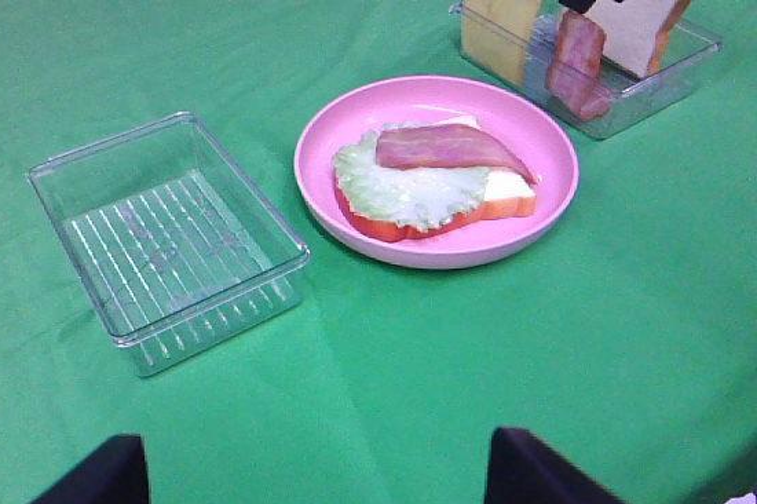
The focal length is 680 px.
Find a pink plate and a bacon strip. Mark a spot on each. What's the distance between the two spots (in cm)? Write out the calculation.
Pink plate: at (511, 117), depth ≈ 55.8 cm
Bacon strip: at (436, 145), depth ≈ 52.1 cm
Offset across the image ≈ 7.4 cm
Depth offset = 55.8 - 52.1 = 3.7 cm
Straight-line distance = sqrt(offset across the image^2 + depth offset^2) = sqrt(7.4^2 + 3.7^2) = 8.3 cm
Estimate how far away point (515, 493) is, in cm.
10.5
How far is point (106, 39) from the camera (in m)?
0.712
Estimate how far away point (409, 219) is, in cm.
48.1
